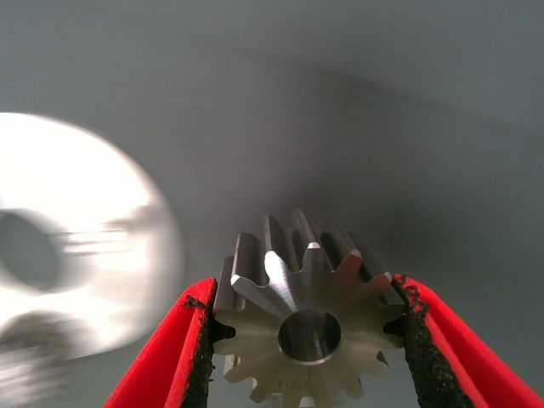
1. Which of the two, pixel (412, 225) or the larger gear @ (302, 315), is further from the camera?
Checking pixel (412, 225) against the larger gear @ (302, 315), the farther from the camera turns out to be pixel (412, 225).
2. checking depth order, pixel (390, 135) or pixel (346, 272) nearer the camera?
Between pixel (390, 135) and pixel (346, 272), the one closer to the camera is pixel (346, 272).
3. In three-dimensional space, how far apart are pixel (36, 328) and the larger gear @ (302, 315)?
The Euclidean distance from pixel (36, 328) to the larger gear @ (302, 315) measures 15.6 cm.
